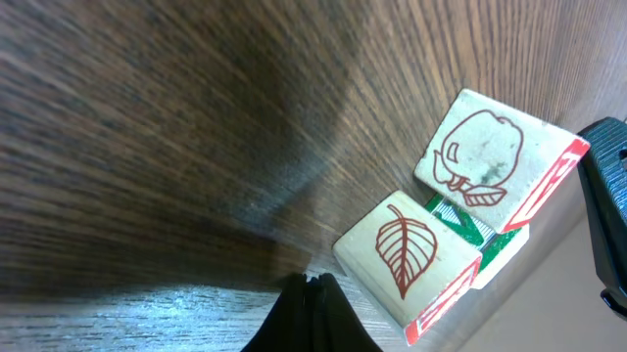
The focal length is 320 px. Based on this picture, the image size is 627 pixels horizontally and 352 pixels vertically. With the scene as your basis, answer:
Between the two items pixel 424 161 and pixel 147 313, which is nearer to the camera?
pixel 147 313

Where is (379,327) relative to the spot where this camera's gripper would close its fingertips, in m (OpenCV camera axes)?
(0.039, 0.053, 0.088)

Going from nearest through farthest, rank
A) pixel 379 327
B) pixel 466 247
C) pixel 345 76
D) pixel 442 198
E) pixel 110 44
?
pixel 110 44, pixel 345 76, pixel 466 247, pixel 442 198, pixel 379 327

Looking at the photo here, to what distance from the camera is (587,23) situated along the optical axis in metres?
0.117

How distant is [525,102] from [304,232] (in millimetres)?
105

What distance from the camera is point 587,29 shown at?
0.120 metres

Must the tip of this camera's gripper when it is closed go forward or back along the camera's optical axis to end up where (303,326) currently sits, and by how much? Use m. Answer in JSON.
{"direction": "back", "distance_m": 0.025}

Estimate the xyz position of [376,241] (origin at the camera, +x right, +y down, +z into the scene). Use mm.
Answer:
(18, 18, 90)

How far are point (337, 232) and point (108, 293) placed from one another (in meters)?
0.057

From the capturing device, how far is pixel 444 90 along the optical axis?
3.35 inches

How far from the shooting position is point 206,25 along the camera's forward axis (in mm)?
42

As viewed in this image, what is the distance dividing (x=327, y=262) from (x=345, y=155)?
4.1cm

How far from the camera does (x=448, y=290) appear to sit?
82 mm

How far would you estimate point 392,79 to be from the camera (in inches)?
2.75

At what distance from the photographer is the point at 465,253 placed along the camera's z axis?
82mm

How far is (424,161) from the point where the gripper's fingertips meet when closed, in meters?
0.052

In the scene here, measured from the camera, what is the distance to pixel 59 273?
0.049 m

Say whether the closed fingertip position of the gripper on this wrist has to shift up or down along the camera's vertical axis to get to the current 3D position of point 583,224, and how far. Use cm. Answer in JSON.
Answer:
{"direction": "down", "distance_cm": 7.8}

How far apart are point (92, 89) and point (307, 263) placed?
0.070 m

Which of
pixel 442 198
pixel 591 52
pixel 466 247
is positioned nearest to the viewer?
pixel 466 247

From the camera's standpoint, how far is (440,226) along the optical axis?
89 millimetres

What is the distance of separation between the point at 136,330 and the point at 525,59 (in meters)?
0.134

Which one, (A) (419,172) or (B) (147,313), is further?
(A) (419,172)

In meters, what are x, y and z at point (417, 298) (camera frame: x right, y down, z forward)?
(0.026, 0.031, 0.080)

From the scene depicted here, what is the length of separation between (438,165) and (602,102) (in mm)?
185

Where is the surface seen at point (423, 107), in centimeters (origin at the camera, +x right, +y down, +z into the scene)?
(2.9, -1.8, 8.4)

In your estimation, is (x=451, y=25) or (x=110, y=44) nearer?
(x=110, y=44)
